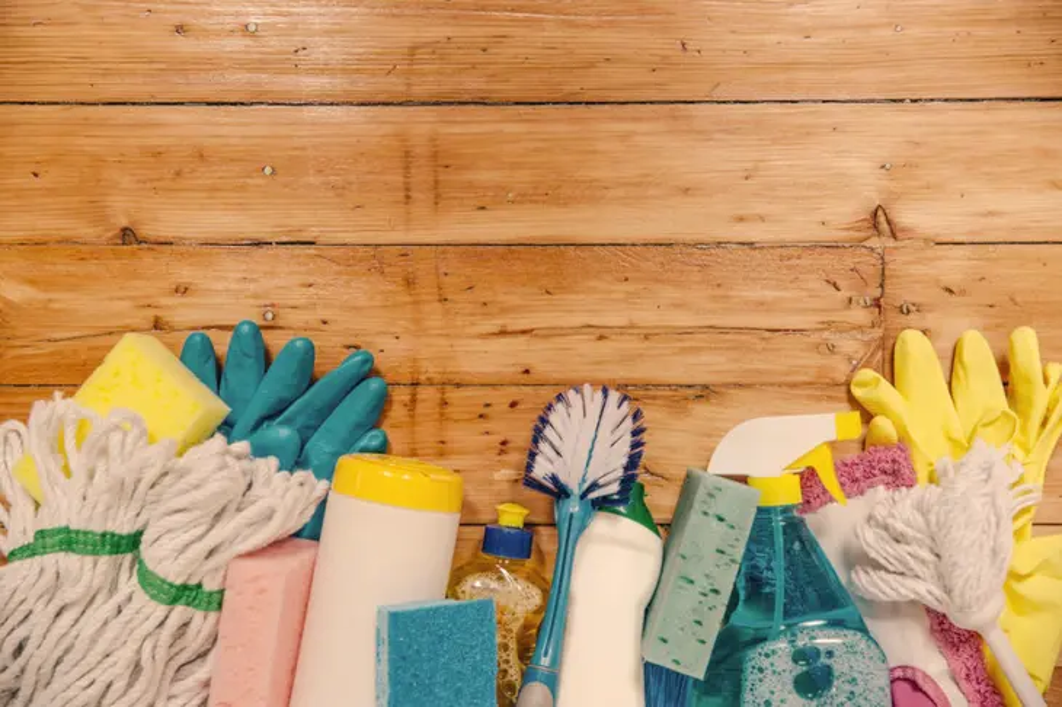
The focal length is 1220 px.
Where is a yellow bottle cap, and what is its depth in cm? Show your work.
Location: (399, 482)
Endpoints: (336, 472), (463, 493)
Span in the image = √((463 - 336)² + (493 - 472)²) = 129 px
Physical span ≈ 7.8 cm
Depth = focal length × physical span / span in the image = 1220 × 7.8 / 129 = 73.8 cm
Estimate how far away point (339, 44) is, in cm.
82.8
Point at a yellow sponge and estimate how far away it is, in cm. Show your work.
Location: (146, 397)
Endpoints: (16, 464), (200, 381)
Span in the image = √((200 - 16)² + (464 - 381)²) = 202 px
Physical span ≈ 12.7 cm
Depth = focal length × physical span / span in the image = 1220 × 12.7 / 202 = 76.7 cm
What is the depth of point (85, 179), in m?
0.831
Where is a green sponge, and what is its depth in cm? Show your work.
Location: (699, 572)
Endpoints: (671, 668), (723, 479)
Span in the image = √((723 - 671)² + (668 - 479)²) = 196 px
Physical span ≈ 12.2 cm
Depth = focal length × physical span / span in the image = 1220 × 12.2 / 196 = 75.9 cm
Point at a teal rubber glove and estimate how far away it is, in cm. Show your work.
Location: (294, 403)
Endpoints: (186, 345), (381, 453)
Span in the image = √((381 - 186)² + (453 - 345)²) = 223 px
Physical span ≈ 14.9 cm
Depth = focal length × physical span / span in the image = 1220 × 14.9 / 223 = 81.5 cm
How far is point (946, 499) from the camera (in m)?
0.765
